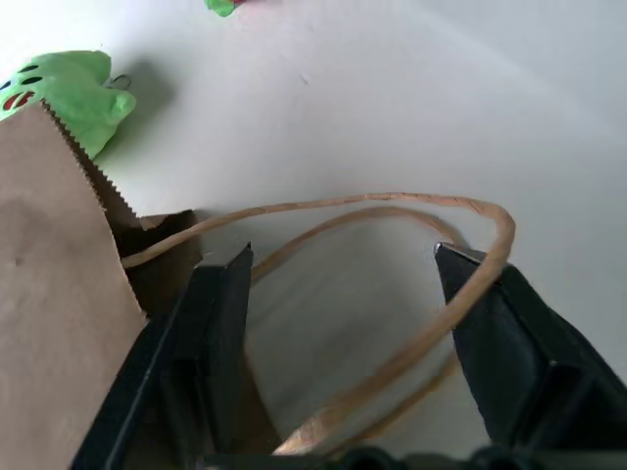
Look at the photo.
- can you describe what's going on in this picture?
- a brown paper bag with tan handles sits on the left, with the handle looping out between two black gripper fingers. a soft-looking green toy with a face lies behind the bag, and a bit of something green and red peeks in at the top edge. everything is on a plain pale surface.
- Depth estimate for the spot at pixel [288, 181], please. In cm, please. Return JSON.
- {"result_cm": 16.7}
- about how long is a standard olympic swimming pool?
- an olympic pool is 50 metres long.
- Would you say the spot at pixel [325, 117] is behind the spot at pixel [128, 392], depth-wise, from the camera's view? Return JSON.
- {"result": true}
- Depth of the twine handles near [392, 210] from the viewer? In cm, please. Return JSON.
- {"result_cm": 14.6}
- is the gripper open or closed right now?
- it's open
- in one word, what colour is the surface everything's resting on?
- white
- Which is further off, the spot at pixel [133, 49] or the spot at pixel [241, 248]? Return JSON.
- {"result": "spot at pixel [133, 49]"}
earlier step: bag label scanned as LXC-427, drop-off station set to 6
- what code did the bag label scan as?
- the bag label scanned as LXC-427.
